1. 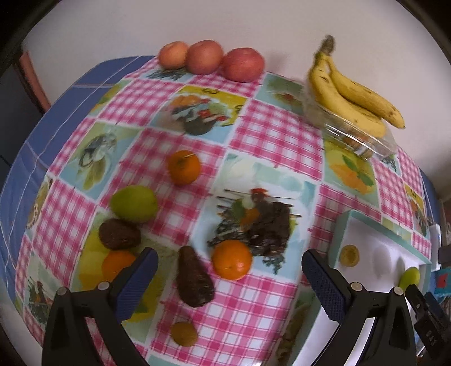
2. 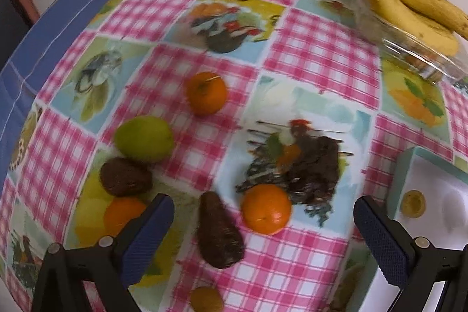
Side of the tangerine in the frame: left.
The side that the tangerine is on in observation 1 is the left.
